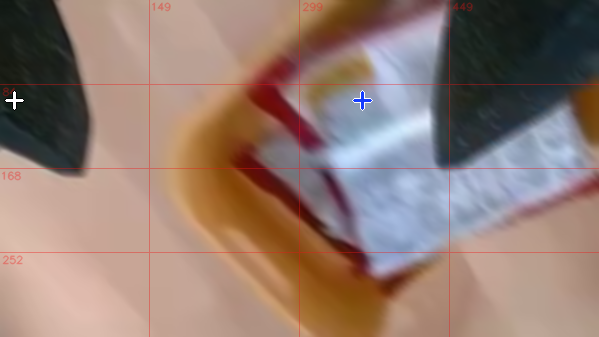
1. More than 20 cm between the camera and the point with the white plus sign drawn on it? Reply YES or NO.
NO
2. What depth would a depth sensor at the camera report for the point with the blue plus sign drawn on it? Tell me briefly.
29.3 cm from the camera.
